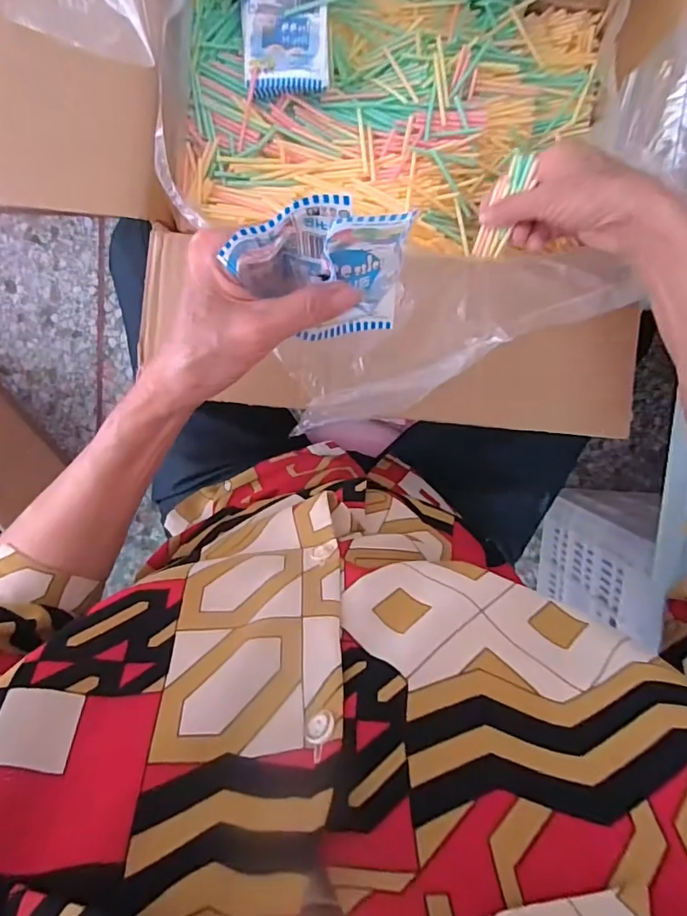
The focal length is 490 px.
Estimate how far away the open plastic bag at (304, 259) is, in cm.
24.7
